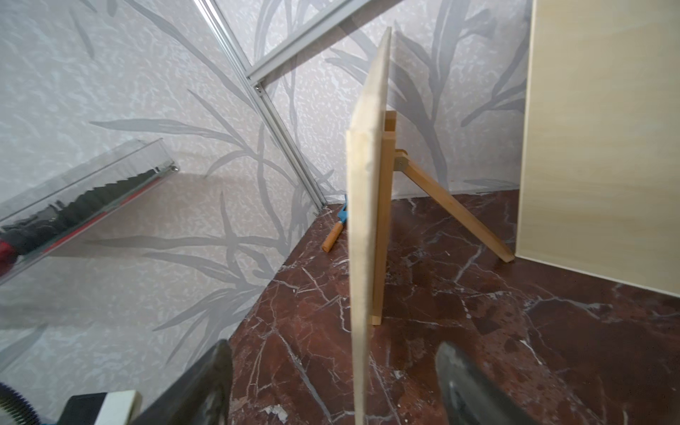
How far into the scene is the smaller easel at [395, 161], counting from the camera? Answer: 26.8 centimetres
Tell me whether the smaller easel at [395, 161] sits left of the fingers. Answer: no
